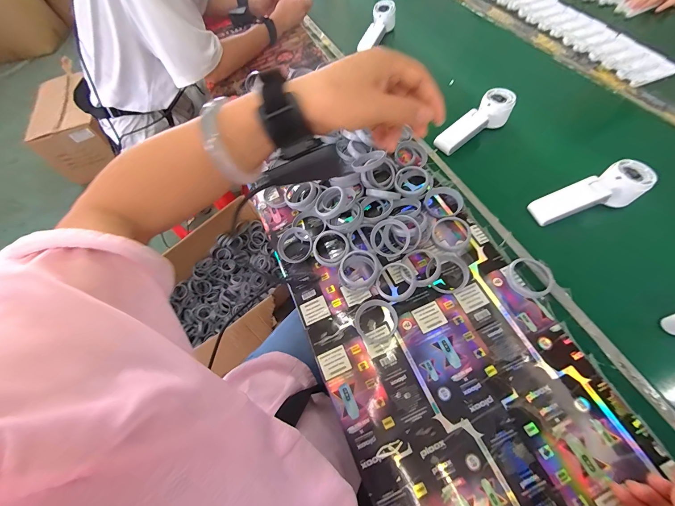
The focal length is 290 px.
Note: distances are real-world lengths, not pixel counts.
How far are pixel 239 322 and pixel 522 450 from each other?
0.742 m

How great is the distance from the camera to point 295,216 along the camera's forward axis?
20.72 inches

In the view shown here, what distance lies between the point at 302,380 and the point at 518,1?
41.87 inches

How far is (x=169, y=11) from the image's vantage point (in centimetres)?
64.8

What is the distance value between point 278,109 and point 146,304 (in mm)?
177

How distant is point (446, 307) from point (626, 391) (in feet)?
0.717

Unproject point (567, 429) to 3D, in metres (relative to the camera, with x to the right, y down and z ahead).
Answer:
(0.269, 0.206, 0.340)

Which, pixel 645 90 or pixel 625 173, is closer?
pixel 625 173

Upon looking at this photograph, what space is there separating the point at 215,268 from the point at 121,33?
78.5 cm

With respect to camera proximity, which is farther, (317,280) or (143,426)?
(317,280)

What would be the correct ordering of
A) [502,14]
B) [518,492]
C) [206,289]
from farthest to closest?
[206,289]
[502,14]
[518,492]

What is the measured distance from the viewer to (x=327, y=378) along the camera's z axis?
393mm

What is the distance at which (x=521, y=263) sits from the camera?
1.418ft

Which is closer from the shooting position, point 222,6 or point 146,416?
point 146,416

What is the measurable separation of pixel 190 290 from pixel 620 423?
123.7 cm

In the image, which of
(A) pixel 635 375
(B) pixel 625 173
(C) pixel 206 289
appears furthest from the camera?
(C) pixel 206 289

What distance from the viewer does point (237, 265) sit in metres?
1.204

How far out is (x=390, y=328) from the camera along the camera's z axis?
0.411 metres

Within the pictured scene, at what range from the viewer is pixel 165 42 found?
69.9 centimetres

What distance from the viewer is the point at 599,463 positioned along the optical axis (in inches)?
12.68

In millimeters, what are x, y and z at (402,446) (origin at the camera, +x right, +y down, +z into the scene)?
(78, 230, 346)

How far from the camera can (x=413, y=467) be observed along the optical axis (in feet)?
1.100

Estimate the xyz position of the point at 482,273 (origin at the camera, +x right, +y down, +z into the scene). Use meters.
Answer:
(0.215, 0.030, 0.431)
